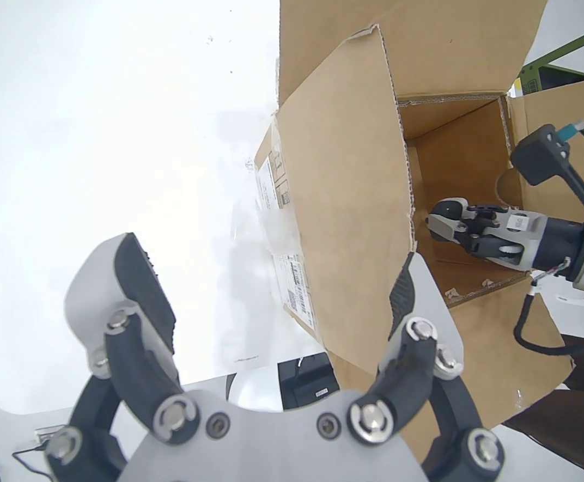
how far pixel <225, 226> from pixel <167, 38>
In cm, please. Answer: 29.0 cm
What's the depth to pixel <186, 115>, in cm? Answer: 36.9 cm
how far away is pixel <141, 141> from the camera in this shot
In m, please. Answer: 0.351 m
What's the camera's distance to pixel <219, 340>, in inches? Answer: 15.2 in
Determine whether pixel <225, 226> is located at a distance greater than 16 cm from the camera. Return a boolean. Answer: true
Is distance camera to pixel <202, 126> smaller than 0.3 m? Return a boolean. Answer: false
